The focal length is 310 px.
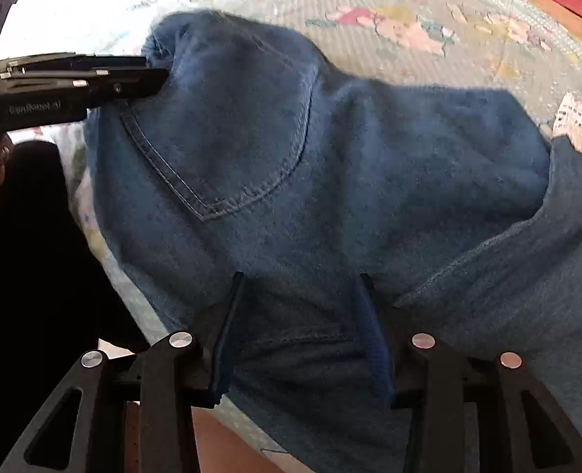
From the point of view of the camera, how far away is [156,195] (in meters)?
0.134

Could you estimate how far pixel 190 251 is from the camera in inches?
4.98

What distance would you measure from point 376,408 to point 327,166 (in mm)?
102

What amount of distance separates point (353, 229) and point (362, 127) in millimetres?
48

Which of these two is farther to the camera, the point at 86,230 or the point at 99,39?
the point at 99,39

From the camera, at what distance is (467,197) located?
0.379 ft

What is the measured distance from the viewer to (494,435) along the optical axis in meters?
0.047

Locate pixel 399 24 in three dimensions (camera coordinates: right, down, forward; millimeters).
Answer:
(102, -198, 223)

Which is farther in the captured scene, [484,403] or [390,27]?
[390,27]

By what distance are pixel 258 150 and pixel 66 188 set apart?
175 mm

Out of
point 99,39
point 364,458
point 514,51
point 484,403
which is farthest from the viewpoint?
point 99,39

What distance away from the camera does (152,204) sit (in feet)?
0.436

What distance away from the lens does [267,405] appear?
0.360ft

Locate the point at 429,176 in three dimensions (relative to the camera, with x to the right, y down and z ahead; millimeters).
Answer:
(58, -24, 116)

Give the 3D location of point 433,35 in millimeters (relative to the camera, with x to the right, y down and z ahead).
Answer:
(131, -181, 212)

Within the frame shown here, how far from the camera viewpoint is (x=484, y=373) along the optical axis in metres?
0.065

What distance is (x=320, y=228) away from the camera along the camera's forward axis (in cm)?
12.4

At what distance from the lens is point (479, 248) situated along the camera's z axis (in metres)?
0.109

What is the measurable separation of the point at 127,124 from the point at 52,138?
0.504 feet

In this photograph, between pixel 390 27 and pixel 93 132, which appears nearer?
pixel 93 132

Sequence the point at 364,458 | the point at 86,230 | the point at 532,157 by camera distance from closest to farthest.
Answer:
the point at 364,458
the point at 532,157
the point at 86,230

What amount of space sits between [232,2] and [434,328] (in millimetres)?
362
